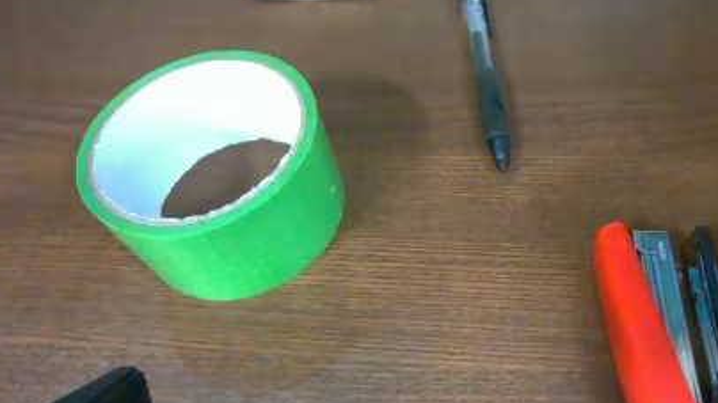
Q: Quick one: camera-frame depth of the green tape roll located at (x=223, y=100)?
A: Looks like 24.6 cm.
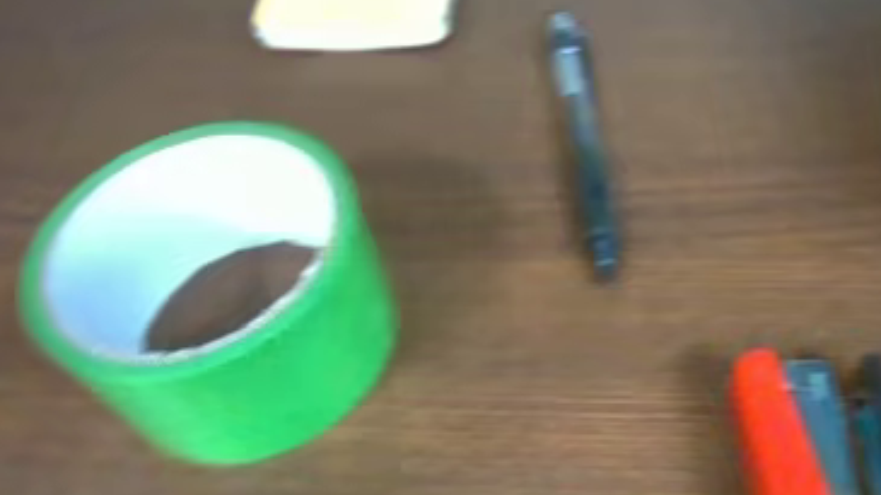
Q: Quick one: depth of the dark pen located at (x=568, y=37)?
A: Looks like 32.0 cm.
